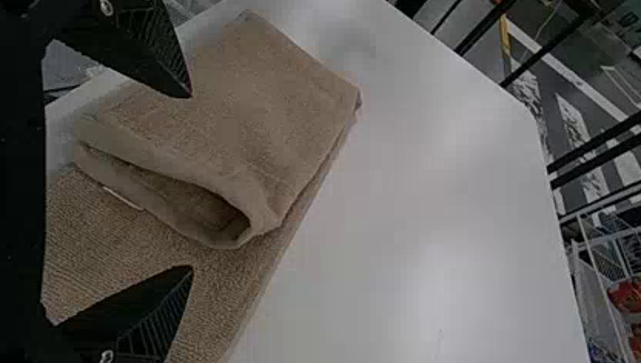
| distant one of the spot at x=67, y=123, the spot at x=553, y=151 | the spot at x=553, y=151 |
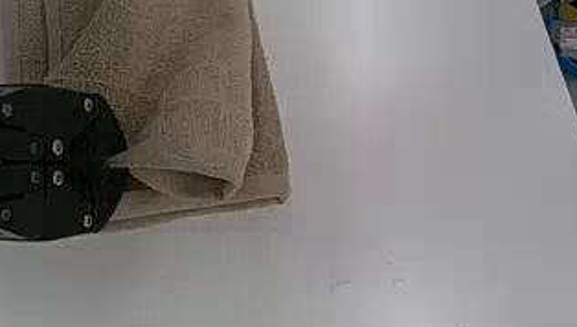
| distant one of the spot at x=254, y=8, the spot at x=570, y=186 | the spot at x=570, y=186 |
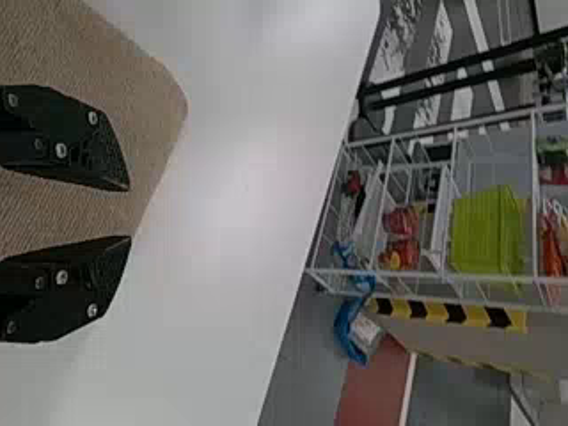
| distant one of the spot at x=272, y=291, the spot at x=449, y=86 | the spot at x=449, y=86 |
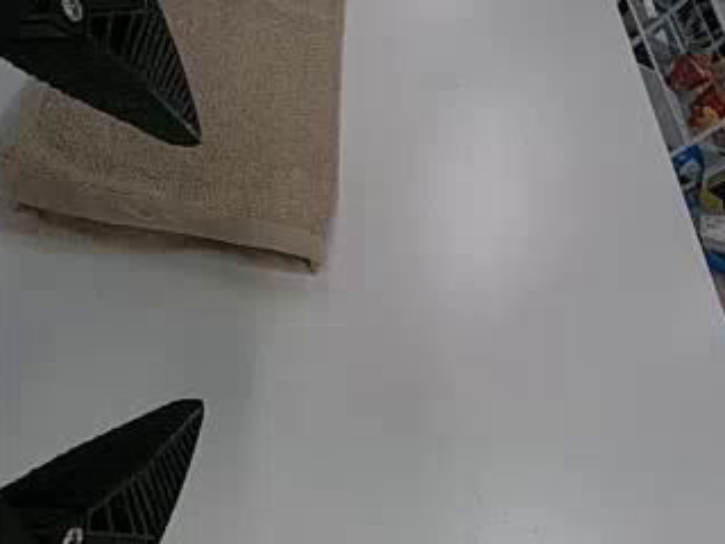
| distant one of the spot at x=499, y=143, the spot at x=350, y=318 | the spot at x=499, y=143 |
